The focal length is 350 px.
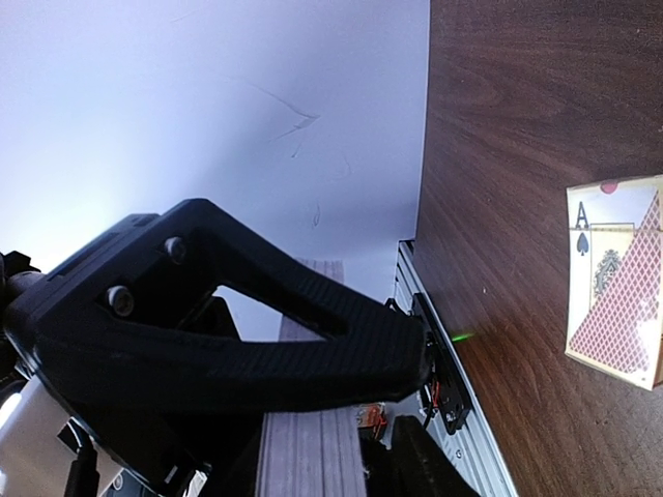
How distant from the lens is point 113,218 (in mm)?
524

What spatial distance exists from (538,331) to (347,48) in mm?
394

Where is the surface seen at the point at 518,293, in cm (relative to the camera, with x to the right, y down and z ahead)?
(14.0, 3.7, 24.5)

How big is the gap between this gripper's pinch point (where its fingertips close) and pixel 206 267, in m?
0.064

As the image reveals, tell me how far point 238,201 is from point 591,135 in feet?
1.560

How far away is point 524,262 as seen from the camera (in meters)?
0.235

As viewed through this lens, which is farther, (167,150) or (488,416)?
(167,150)

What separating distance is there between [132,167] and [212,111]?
16.4 centimetres

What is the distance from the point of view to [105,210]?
0.514 meters

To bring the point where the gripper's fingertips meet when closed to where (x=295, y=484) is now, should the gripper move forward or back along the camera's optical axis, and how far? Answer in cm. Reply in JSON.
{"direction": "back", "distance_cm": 3.5}

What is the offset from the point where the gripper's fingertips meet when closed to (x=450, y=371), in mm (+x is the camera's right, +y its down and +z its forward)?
(125, 85, 270)

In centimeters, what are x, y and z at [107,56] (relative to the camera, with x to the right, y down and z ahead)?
(-33.1, -27.4, 38.0)

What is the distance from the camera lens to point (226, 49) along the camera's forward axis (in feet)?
1.318

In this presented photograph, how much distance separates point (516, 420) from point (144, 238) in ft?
0.948

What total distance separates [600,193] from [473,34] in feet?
0.695

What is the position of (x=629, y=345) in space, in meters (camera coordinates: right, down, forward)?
(0.131, 0.044, 0.114)

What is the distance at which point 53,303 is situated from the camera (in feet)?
0.218

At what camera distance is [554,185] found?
7.63 inches

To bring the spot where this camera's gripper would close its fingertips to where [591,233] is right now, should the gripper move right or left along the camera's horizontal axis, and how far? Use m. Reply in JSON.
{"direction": "right", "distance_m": 0.123}

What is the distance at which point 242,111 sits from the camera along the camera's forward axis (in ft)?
1.484

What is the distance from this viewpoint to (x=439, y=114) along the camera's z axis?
0.372 m

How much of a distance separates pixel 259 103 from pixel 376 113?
0.162m

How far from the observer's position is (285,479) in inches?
2.26

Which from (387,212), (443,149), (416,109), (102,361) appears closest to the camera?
(102,361)

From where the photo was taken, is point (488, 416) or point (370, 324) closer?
point (370, 324)

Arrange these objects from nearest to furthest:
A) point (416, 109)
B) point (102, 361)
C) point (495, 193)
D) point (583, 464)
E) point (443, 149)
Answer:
point (102, 361), point (583, 464), point (495, 193), point (443, 149), point (416, 109)

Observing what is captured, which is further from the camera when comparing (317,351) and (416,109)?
(416,109)
